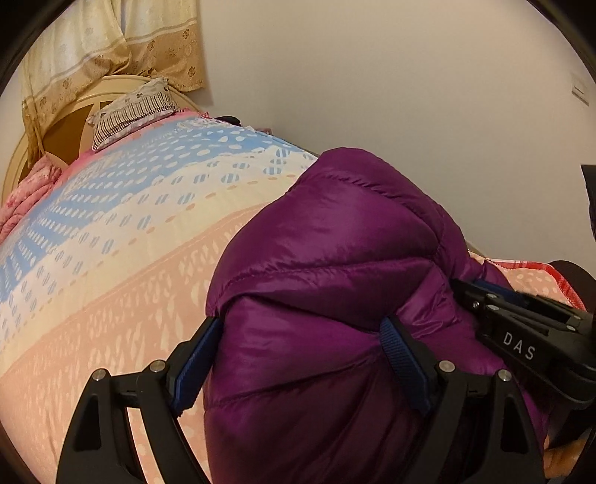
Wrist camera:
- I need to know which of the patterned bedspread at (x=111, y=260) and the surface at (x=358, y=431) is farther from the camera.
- The patterned bedspread at (x=111, y=260)
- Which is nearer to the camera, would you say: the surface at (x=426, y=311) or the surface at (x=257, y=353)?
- The surface at (x=257, y=353)
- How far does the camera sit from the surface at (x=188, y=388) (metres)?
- 0.069 m
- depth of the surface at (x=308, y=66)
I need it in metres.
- 1.085 m
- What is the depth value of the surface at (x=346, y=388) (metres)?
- 0.085 m
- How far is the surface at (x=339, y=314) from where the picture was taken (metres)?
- 0.102 m
